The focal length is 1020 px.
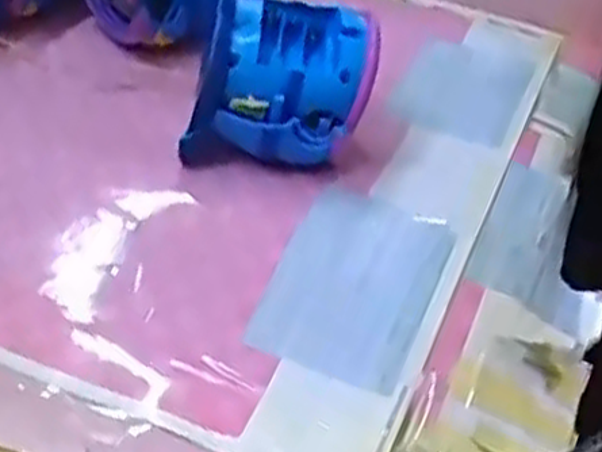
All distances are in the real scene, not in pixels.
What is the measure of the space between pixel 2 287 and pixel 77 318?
0.042m

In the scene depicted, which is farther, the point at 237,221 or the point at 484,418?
the point at 237,221

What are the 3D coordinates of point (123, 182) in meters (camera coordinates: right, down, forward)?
(-0.085, -0.021, 0.487)

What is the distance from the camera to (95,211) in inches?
18.67

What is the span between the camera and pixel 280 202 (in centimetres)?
49.2

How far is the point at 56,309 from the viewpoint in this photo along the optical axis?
44.0 centimetres

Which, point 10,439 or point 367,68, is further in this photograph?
point 367,68

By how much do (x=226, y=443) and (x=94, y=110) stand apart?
0.203 meters

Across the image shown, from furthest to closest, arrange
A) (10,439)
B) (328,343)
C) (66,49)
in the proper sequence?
(66,49)
(328,343)
(10,439)

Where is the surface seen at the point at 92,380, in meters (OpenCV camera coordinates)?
(-0.087, 0.065, 0.421)

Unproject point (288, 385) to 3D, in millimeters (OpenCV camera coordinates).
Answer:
(-5, 67, 427)

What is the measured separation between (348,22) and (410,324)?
0.529ft

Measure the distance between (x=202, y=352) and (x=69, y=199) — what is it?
0.107 meters

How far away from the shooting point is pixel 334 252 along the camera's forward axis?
1.522 feet

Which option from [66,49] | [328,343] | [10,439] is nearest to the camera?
[10,439]

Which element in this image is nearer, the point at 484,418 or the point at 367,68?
the point at 484,418

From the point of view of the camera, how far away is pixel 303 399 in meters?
0.422

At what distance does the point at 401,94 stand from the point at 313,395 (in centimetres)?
31.7

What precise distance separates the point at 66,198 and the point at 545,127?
0.902 feet

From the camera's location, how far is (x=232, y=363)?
0.433m

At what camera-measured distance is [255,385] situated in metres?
0.428

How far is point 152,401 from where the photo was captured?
41.8cm

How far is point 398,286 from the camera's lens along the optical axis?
0.453 m
